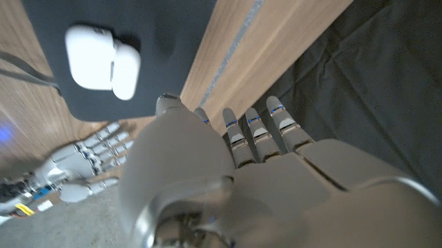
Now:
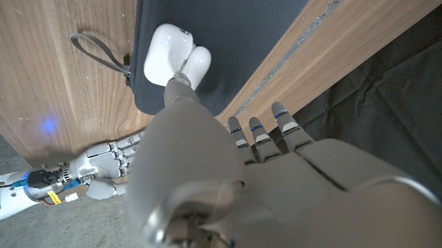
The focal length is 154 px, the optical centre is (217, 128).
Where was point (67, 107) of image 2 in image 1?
[8, 124]
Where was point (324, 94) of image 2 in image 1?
[290, 70]
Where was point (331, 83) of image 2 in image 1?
[294, 58]
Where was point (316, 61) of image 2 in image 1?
[271, 39]
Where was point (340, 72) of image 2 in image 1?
[300, 46]
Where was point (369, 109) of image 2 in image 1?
[328, 80]
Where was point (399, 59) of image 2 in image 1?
[353, 27]
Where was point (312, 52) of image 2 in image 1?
[264, 31]
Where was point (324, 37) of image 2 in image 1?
[272, 15]
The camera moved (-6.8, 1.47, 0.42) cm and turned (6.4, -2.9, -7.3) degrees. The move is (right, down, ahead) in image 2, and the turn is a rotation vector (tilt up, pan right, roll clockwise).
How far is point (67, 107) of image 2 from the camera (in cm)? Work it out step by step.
Same point in image 1: (8, 124)
Lens distortion: small
With the camera's turn undone = (8, 124) rotated by (-6.4, 2.9, 7.3) degrees = (31, 117)
Shift in x = 31 − 67 = -36 px
Pixels from centre = 31 − 217 = -186 px
Depth = (focal length × move right − pixels from centre × move ahead) / shift = (154 × (-6.8) − (-186) × 0.42) / (-36) = (-1047.2 − (-78.12)) / (-36) = -969.08 / (-36) = 26.9 cm
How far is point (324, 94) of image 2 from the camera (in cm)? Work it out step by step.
Same point in image 1: (290, 70)
Lens distortion: small, but non-square pixels can throw off triangulation
Depth by eye ≈ 50.6 cm
